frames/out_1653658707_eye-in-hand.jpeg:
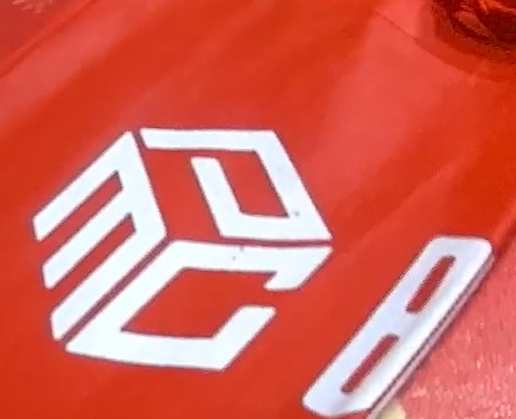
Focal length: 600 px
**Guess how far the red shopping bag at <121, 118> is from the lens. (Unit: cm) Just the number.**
23.0

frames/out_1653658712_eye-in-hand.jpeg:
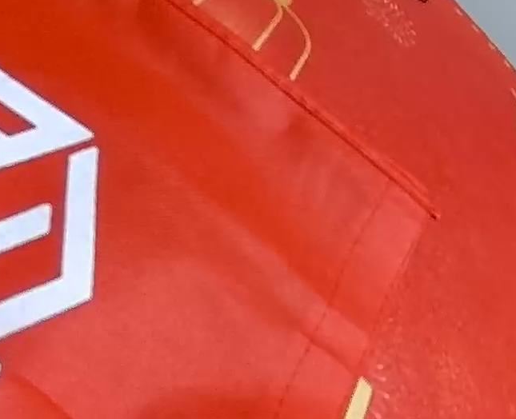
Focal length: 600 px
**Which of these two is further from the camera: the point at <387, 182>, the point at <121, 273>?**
point at <387, 182>

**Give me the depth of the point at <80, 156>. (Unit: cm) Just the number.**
16.6

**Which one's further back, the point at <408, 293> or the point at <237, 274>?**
point at <408, 293>

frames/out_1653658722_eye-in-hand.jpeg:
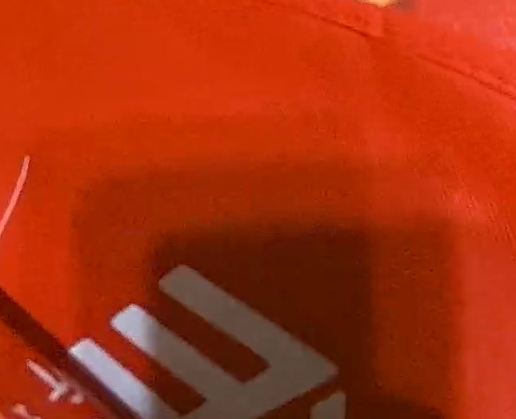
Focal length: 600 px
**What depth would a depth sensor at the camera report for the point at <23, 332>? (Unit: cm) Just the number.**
16.2

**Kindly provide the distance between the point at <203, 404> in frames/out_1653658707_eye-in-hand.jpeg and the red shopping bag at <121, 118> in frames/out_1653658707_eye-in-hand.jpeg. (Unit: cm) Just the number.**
12.6

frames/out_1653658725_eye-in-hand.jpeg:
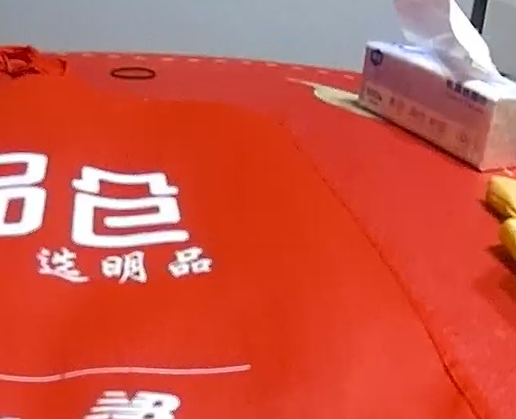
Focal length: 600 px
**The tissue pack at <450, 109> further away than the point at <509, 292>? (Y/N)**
Y

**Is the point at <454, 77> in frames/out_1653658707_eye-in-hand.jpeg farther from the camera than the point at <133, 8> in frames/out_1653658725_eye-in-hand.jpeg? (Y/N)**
N

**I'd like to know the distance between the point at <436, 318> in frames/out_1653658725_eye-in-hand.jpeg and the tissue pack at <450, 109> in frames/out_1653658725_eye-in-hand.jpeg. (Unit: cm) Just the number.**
25.0

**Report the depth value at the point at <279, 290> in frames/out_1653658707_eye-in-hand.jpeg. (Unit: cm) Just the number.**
16.2

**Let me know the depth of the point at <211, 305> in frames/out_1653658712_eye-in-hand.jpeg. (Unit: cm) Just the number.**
16.8

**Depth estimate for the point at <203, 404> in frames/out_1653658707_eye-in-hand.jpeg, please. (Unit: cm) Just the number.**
14.9

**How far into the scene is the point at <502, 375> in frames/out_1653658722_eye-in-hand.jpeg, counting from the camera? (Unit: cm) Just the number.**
12.1

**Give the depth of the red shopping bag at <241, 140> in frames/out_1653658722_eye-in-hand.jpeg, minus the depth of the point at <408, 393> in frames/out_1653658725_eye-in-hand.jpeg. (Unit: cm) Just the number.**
-4.2

